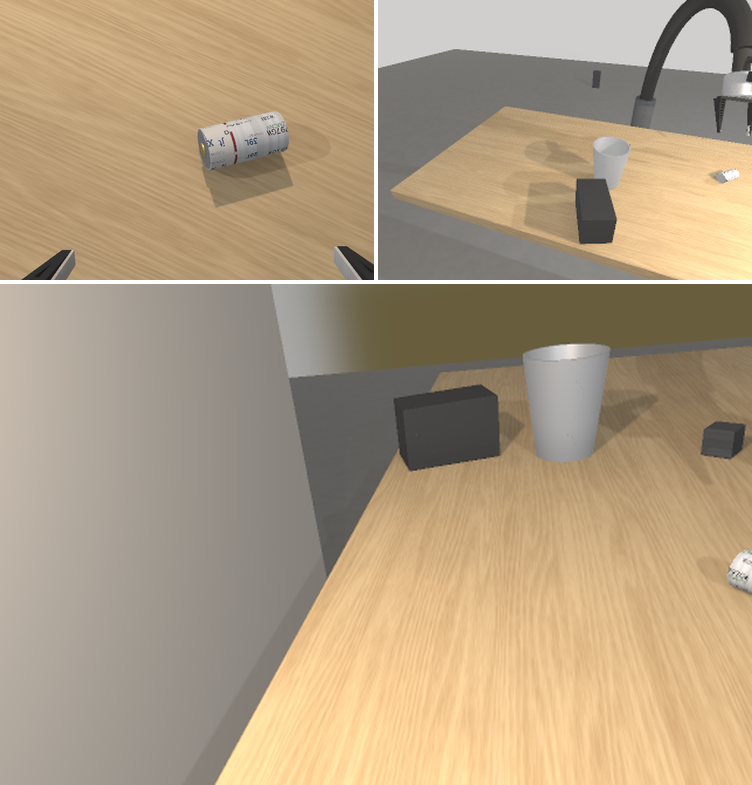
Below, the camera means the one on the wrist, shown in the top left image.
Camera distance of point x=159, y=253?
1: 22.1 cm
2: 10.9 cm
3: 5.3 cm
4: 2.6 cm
1
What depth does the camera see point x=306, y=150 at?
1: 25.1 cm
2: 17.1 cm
1
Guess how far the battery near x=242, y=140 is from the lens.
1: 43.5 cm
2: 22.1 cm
2
